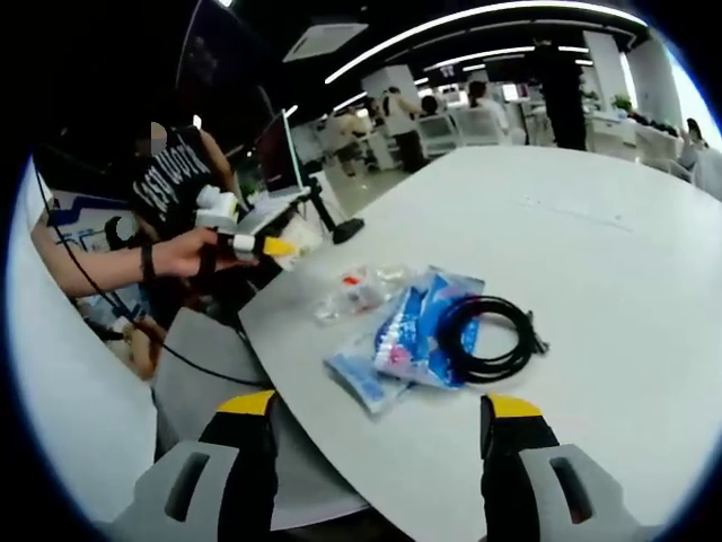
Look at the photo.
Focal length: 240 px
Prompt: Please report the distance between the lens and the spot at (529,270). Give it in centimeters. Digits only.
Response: 30.1

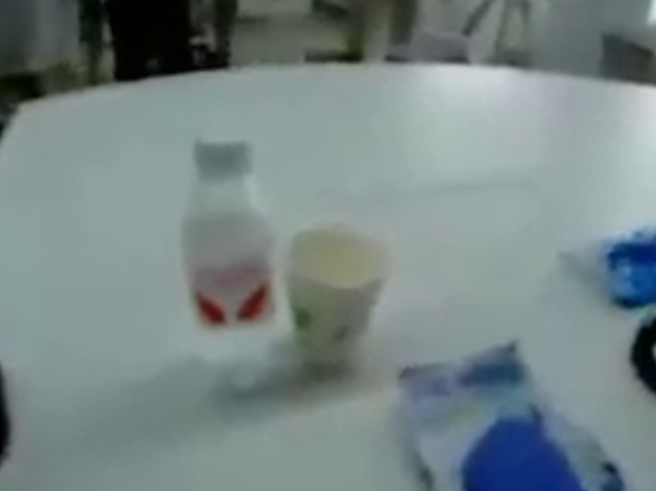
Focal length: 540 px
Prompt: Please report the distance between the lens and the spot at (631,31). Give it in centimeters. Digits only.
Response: 265.7

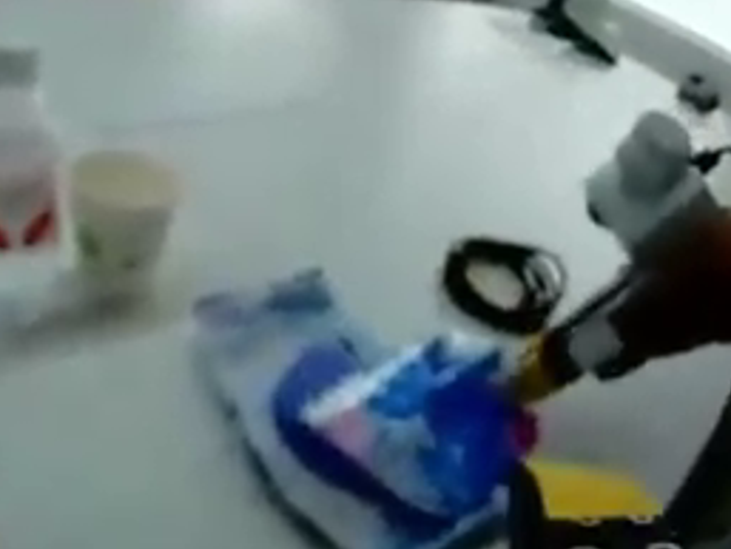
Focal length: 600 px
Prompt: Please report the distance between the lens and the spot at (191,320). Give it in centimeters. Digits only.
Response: 38.4

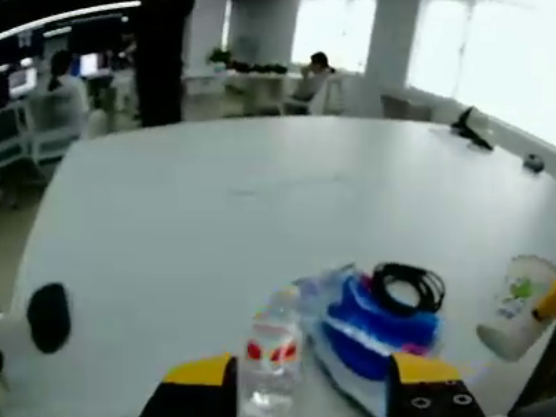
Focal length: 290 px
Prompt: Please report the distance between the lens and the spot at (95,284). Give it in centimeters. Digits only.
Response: 33.7

